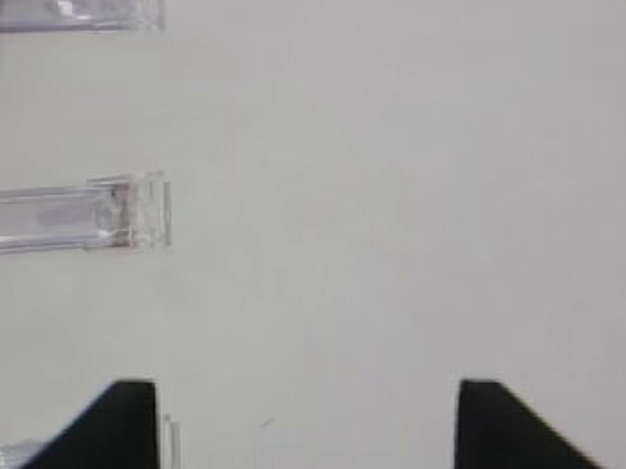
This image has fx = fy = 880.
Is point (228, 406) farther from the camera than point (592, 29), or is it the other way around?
point (592, 29)

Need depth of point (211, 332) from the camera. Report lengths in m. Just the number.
0.370

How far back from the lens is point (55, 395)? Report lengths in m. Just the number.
0.349

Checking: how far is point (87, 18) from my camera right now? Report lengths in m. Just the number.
0.486

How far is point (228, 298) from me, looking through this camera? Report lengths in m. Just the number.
0.381

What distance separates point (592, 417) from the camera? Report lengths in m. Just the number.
0.354

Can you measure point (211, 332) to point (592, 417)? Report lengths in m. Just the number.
0.159

